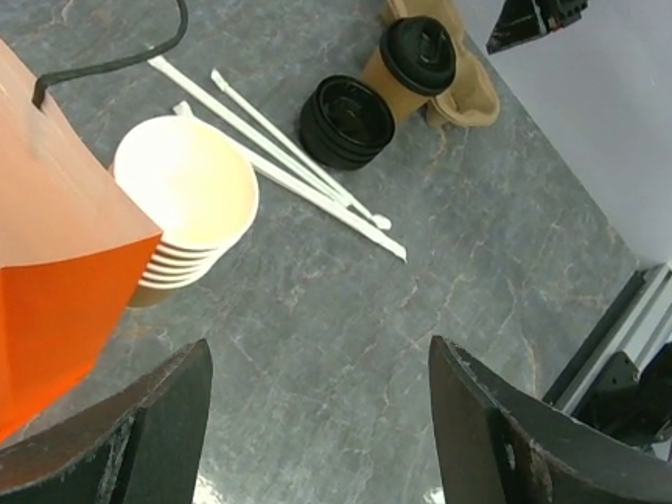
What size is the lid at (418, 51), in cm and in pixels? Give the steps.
Actual size ≈ 8.1 cm
Edge pixels: (402, 18), (438, 92)
Size in pixels = √((438 − 402)² + (92 − 18)²) = 82 px
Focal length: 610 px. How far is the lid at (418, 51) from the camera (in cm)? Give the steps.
Depth = focal length × actual size / size in pixels = 610 × 8.1 / 82 = 60.3 cm
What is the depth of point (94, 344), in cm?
34.1
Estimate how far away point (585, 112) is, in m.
0.83
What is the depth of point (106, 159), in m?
0.52
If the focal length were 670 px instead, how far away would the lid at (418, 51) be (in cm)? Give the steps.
Depth = focal length × actual size / size in pixels = 670 × 8.1 / 82 = 66.2 cm
